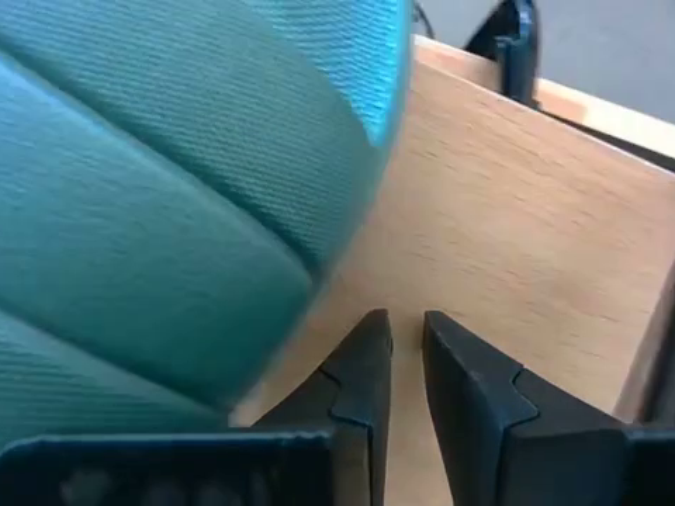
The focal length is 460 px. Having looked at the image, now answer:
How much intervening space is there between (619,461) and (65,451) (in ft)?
0.142

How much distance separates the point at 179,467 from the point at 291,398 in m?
0.031

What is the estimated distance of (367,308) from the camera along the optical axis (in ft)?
0.337

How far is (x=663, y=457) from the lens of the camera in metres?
0.033

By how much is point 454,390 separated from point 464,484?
0.016 m

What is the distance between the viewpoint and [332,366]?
0.248ft

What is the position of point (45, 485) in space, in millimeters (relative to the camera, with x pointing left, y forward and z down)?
(23, 37, 18)

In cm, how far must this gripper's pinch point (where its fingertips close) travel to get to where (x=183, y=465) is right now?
7.8

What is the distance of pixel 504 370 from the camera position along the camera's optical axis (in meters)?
0.072

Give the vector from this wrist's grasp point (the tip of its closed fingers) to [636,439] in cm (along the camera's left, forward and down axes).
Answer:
(-0.4, -7.5, -0.4)

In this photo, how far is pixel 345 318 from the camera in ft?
0.337

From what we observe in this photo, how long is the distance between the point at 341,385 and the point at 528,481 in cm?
2.9

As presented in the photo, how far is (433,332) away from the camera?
0.300 ft

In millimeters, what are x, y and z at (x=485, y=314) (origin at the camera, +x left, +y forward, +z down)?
(-35, 104, 14)

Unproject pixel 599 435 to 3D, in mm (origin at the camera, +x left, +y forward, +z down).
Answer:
(-23, 38, 16)

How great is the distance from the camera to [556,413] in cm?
5.9

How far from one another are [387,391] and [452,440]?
0.049ft

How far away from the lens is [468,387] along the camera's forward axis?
0.071 m

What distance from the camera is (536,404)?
62 millimetres
